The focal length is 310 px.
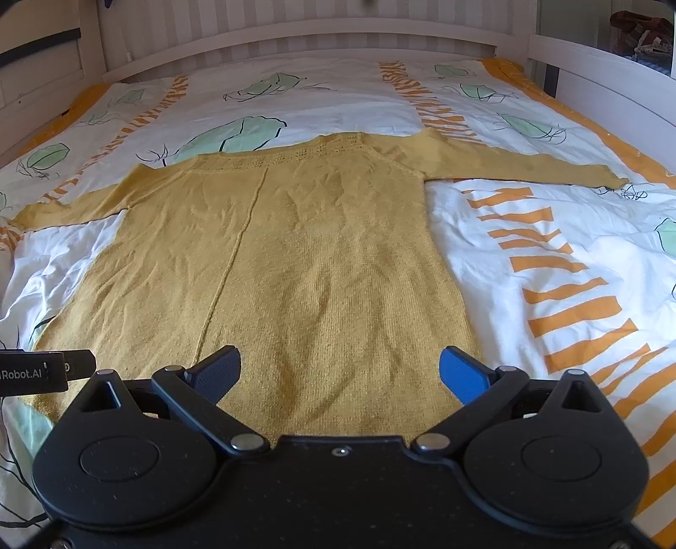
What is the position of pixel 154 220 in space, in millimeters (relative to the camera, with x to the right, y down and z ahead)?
(-251, -75, 364)

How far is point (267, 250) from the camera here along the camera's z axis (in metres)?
0.29

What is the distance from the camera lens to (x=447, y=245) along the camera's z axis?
28.5 cm

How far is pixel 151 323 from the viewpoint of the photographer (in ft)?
0.76

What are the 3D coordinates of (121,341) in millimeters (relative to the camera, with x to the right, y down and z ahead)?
(-190, 56, 218)

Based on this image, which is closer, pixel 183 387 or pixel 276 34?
pixel 183 387

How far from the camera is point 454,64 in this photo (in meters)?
0.98

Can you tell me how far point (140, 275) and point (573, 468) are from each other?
354 mm

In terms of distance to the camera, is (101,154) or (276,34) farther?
(276,34)

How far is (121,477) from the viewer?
0.04m

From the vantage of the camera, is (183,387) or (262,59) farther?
(262,59)

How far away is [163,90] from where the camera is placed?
1.00 meters

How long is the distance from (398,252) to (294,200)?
0.15 metres

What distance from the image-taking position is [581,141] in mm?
501

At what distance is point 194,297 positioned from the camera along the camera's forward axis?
0.25 m

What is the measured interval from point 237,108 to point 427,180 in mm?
640

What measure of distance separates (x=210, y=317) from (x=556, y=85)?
124.5cm
